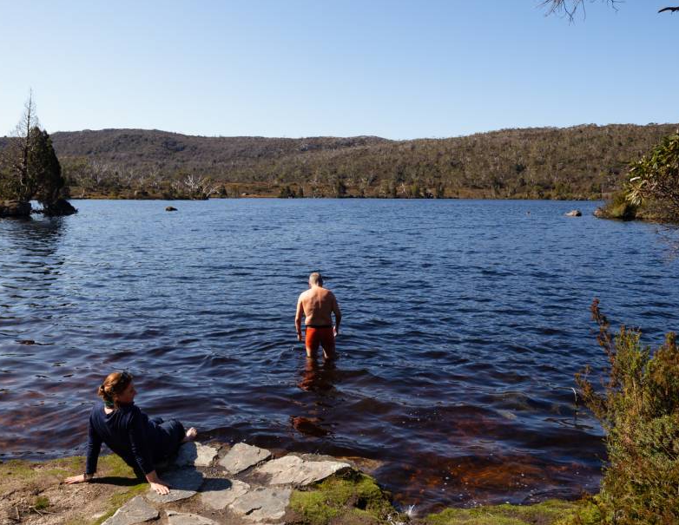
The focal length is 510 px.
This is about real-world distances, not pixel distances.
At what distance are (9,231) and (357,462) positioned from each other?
5038 cm

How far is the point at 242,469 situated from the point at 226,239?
121 feet

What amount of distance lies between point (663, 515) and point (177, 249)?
35.1 meters

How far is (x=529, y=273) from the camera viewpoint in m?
26.8

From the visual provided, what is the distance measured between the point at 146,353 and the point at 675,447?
1162 cm

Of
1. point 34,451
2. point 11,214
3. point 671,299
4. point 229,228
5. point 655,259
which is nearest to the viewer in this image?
point 34,451

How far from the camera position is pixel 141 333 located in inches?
590

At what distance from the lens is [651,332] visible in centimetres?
1557

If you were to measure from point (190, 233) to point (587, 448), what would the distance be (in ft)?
140

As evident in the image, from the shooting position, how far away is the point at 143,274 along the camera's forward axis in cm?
2564

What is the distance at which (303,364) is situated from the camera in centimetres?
1243

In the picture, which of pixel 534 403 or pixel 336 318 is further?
pixel 336 318

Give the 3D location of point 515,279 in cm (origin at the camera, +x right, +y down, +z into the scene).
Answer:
(859, 84, 2498)

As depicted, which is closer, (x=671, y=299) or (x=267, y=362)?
(x=267, y=362)

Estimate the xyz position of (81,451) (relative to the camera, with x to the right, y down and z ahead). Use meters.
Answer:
(-4.03, 2.95, 8.10)

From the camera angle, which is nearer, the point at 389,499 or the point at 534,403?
the point at 389,499

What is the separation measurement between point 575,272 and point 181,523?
2601cm

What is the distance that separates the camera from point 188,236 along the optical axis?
44.6 meters

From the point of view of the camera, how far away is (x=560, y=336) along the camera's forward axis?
15.2 m

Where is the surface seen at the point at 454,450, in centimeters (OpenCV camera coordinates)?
(185, 302, 832)

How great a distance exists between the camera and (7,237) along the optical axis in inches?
1656

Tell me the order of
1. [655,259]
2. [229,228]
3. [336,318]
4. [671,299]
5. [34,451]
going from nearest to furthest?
[34,451], [336,318], [671,299], [655,259], [229,228]

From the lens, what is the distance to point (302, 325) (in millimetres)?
15733
